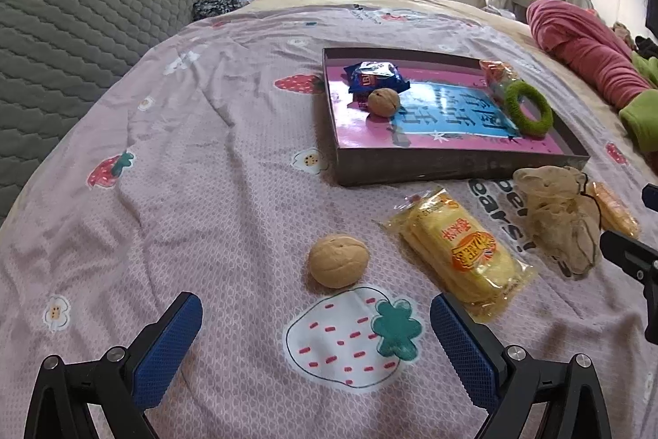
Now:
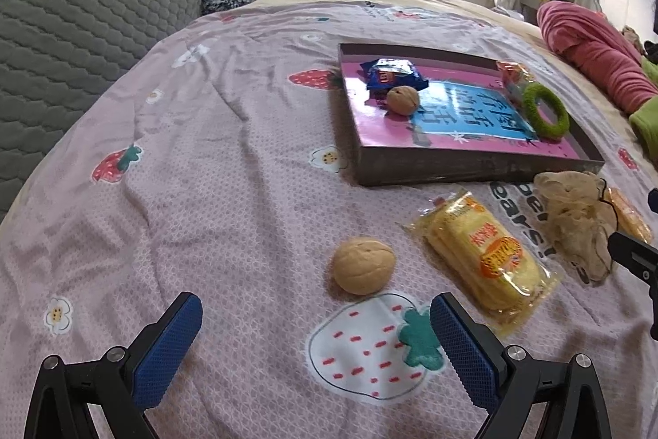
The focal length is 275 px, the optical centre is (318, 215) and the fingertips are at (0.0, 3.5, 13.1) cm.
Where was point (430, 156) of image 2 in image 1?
[408, 155]
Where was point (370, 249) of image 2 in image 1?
[342, 244]
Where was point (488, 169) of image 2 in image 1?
[467, 167]
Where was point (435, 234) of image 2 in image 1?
[409, 230]
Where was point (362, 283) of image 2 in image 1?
[336, 277]
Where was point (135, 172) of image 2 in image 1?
[128, 177]
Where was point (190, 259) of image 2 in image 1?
[179, 257]
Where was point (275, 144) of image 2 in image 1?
[259, 148]
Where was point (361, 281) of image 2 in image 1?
[334, 274]
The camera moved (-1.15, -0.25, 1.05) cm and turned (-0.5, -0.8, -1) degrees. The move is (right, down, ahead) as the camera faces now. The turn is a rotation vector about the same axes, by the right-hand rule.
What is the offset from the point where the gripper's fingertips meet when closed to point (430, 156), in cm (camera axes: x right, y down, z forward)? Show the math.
Same point in image 1: (408, 155)
Lens distortion: too large to triangulate
Estimated depth ≈ 18.6 cm
Right of the camera ≈ 8.1 cm
Down from the camera ≈ -4.3 cm
From the fingertips = (right, down, depth) − fingertips = (8.1, -4.3, 18.6) − (0.0, 3.5, 13.1) = (8.1, -7.8, 5.5) cm
If I closed now, would that point be between the fingertips? no
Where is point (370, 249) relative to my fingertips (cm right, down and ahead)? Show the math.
Same point in image 1: (342, 244)
Lens distortion: small
Without the rotation = (342, 244) rotated by (0.5, 0.8, 1) degrees = (345, 242)
Disparity in x = 345 − 370 = -25 px
Pixels from centre = 345 − 318 = 27 px
Depth = (focal length × move right − pixels from centre × move ahead) ÷ disparity = (275 × (-1.15) − 27 × 1.05) ÷ (-25) = (-316.25 − 28.35) ÷ (-25) = -344.6 ÷ (-25) = 13.8 cm
Right of the camera = (x − centre x) × depth ÷ focal length = (370 − 318) × 13.8 ÷ 275 = 2.6 cm
Down from the camera = (y − centre y) × depth ÷ focal length = (249 − 215) × 13.8 ÷ 275 = 1.7 cm
From the fingertips = (right, down, depth) − fingertips = (2.6, 1.7, 13.8) − (0.0, 3.5, 13.1) = (2.6, -1.8, 0.7) cm
If I closed now, would that point be between the fingertips? maybe
